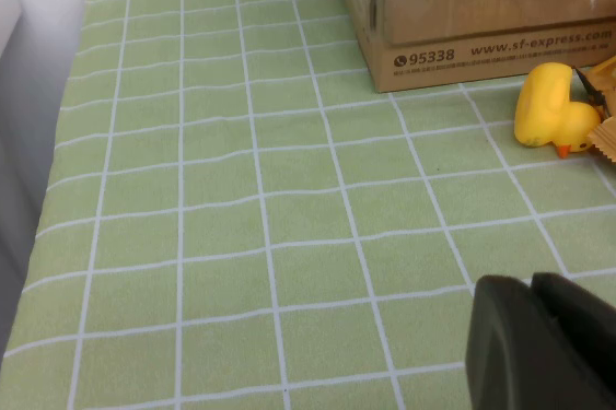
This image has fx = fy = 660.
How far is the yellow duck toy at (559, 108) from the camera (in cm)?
39.4
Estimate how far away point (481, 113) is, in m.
0.432
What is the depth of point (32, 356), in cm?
31.9
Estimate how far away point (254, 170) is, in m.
0.407
